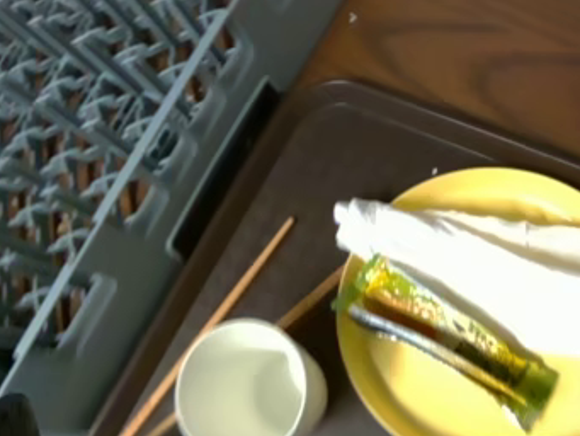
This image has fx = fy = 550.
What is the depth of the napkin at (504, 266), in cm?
34.6
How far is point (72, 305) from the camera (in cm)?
37.1
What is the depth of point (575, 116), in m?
0.373
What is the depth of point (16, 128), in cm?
50.2
